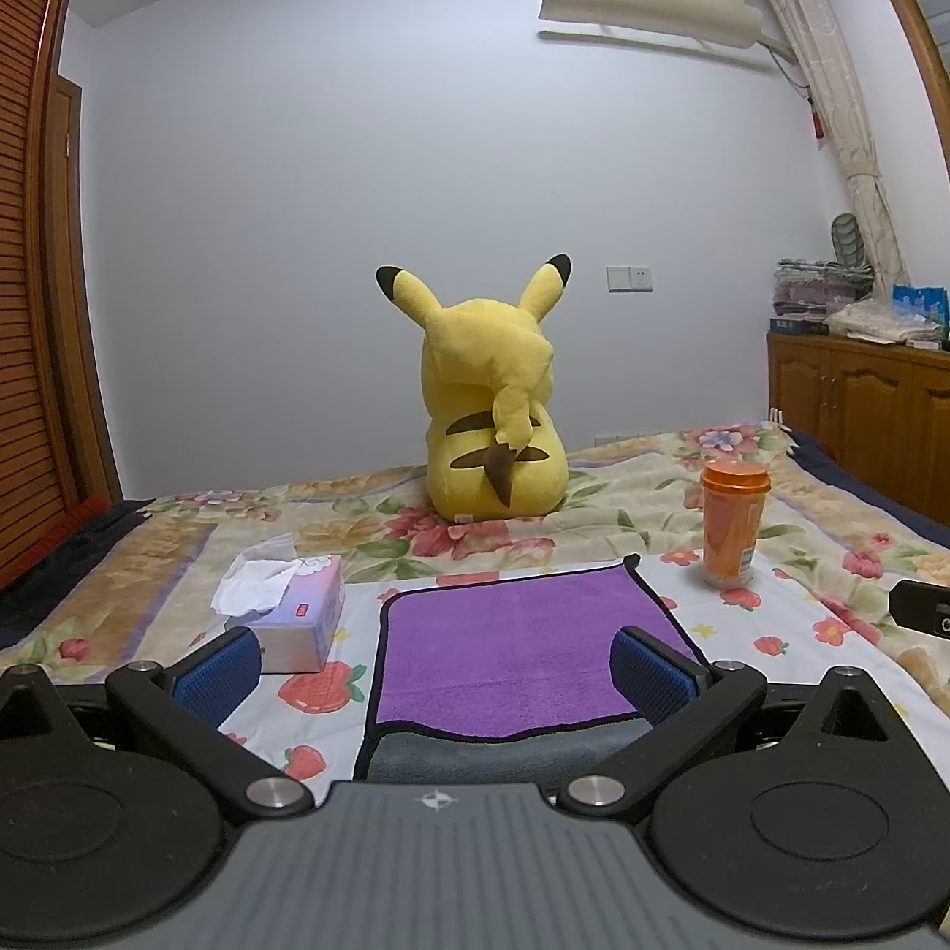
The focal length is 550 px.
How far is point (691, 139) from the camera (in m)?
1.528
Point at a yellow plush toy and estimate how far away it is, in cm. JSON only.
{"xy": [497, 453], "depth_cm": 79.7}
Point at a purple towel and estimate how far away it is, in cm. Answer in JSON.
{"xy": [505, 658], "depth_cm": 47.5}
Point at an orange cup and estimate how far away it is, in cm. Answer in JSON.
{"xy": [736, 489], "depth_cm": 50.1}
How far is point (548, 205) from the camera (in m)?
1.624
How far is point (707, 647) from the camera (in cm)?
45.1
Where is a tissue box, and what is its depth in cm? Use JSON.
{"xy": [294, 631], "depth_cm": 46.8}
